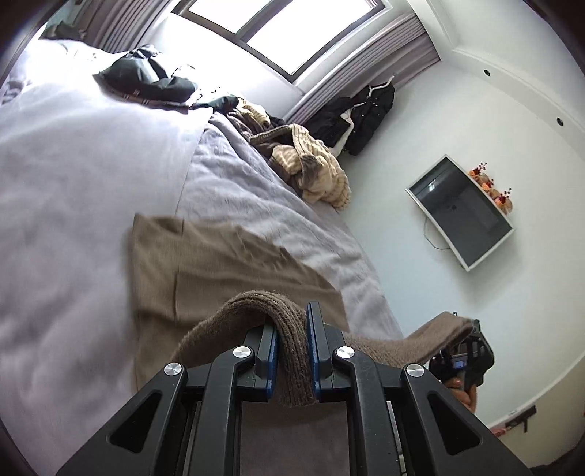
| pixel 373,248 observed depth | 1.59 m. |
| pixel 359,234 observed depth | 1.70 m. |
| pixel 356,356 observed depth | 0.07 m. |
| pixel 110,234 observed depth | 0.23 m. |
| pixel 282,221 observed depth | 0.57 m. |
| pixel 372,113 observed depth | 1.62 m. |
